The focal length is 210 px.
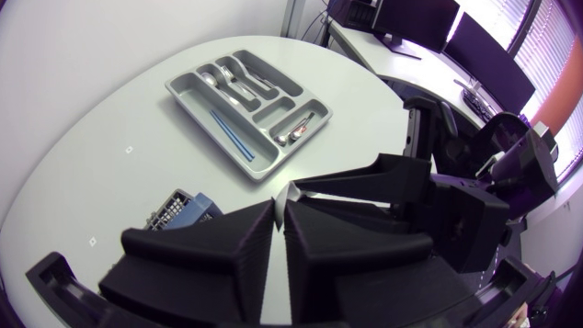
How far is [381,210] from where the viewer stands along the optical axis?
150mm

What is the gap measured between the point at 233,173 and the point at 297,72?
424mm

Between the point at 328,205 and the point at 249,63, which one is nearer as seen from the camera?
the point at 328,205

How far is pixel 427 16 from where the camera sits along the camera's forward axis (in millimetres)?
802

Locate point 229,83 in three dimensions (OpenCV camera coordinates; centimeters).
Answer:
(-16.7, -21.8, 51.6)

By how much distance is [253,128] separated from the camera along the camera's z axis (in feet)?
1.432

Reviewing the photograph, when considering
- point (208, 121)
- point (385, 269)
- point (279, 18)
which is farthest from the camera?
point (279, 18)

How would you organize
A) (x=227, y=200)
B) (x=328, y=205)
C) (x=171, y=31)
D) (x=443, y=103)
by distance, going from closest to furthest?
(x=328, y=205) < (x=227, y=200) < (x=171, y=31) < (x=443, y=103)

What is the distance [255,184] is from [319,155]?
0.166 meters

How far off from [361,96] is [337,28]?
0.670m

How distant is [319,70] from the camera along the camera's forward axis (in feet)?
2.243

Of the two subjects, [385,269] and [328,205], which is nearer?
[385,269]

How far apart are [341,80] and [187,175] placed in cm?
58.1

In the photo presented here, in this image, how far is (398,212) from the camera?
0.459 feet

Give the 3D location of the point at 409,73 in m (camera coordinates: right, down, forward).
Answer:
(0.625, -0.456, 0.889)

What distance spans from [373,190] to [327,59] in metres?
0.759

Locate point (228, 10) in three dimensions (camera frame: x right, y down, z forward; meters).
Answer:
(-0.261, -0.641, 0.672)

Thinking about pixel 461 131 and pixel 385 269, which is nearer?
pixel 385 269

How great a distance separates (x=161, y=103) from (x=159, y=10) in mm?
325

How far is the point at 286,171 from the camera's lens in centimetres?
44.3

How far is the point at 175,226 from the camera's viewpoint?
14.5cm

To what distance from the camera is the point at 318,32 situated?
1289mm

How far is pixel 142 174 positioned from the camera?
36.2 centimetres
